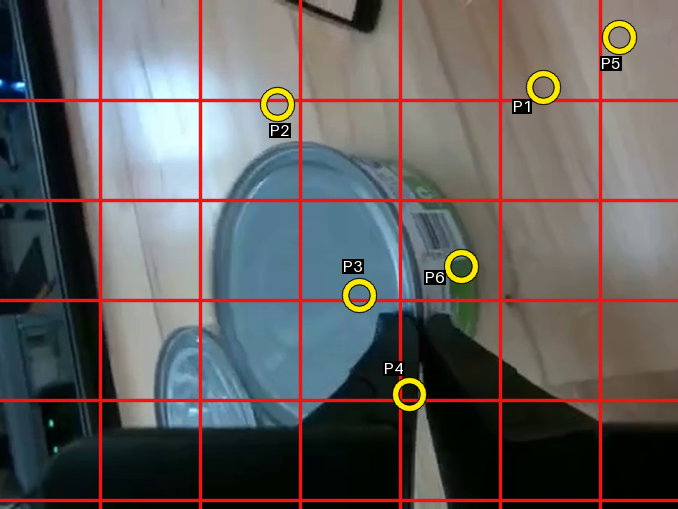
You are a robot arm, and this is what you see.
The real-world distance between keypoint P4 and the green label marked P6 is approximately 6.9 cm.
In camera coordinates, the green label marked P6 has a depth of 12.9 cm.
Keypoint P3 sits 12.6 cm from the camera.
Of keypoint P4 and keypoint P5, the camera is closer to keypoint P4.
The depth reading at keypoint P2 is 18.9 cm.
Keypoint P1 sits 11.9 cm from the camera.
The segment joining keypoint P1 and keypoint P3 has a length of 7.5 cm.
